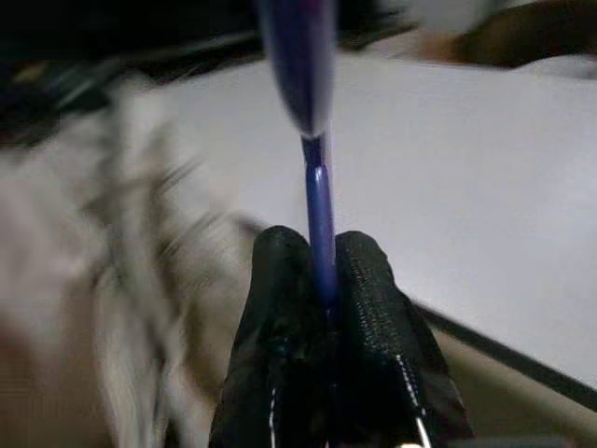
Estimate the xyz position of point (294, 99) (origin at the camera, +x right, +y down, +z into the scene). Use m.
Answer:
(-0.001, -0.024, 0.075)

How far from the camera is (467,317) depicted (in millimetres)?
236

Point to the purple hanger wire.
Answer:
[317, 215]

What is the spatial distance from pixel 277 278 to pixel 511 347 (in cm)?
20.6

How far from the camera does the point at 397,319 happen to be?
0.063 m

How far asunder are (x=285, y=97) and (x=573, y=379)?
0.227 metres

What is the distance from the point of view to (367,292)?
6.8cm

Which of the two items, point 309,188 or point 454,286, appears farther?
point 454,286

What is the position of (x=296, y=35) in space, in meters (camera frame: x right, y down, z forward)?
(0.000, -0.033, 0.068)

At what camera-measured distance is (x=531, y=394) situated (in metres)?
0.199

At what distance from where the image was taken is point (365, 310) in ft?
0.212

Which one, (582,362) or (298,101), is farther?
(582,362)

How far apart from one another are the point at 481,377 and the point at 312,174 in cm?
19.1

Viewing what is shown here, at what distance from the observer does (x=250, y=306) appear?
6.9 centimetres

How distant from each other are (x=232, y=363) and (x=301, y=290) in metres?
0.018

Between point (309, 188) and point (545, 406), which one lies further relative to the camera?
point (545, 406)

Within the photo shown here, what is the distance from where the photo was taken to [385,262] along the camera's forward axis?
0.079 m

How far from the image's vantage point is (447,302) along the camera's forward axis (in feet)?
0.808
